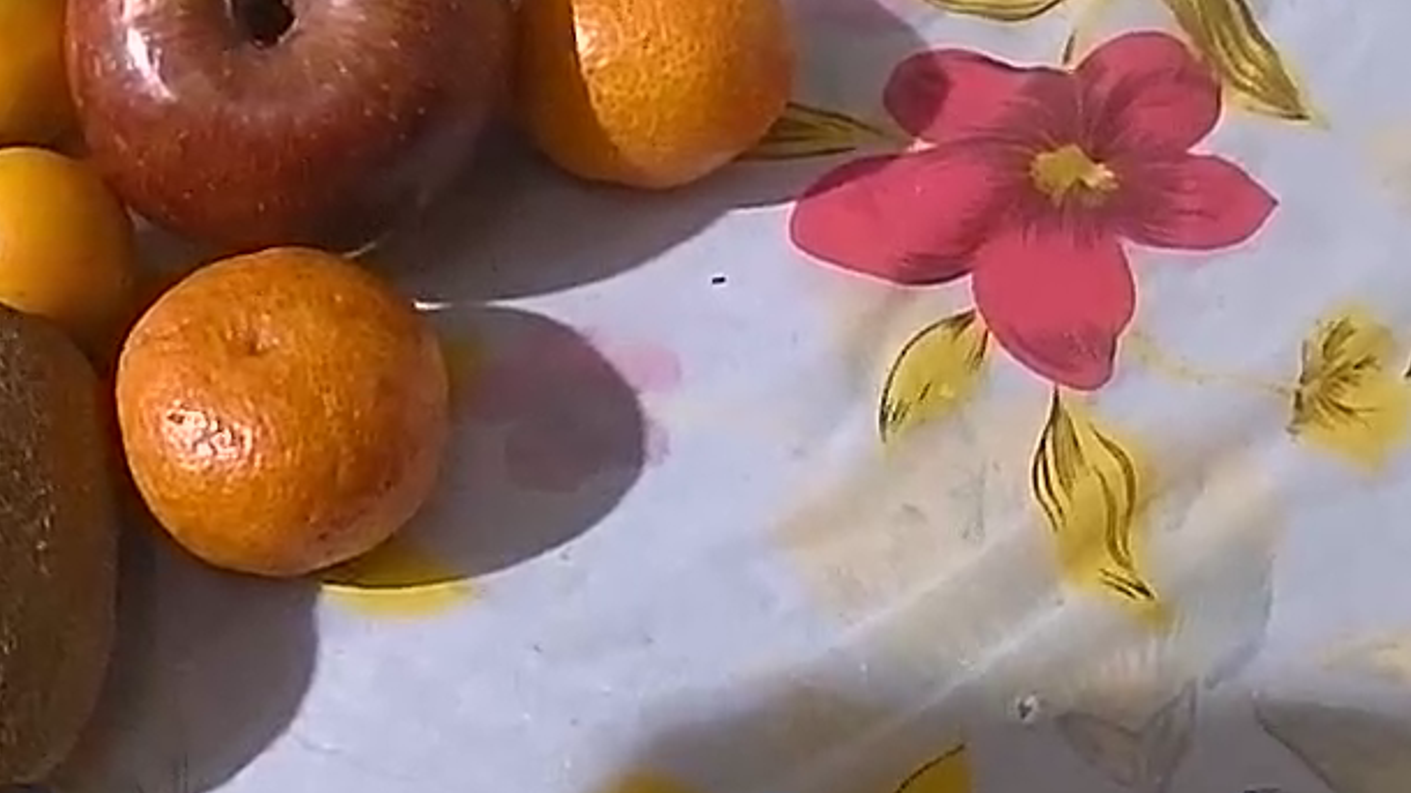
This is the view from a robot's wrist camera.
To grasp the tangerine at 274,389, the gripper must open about 4.3 cm.
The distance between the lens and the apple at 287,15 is 23.2 cm.
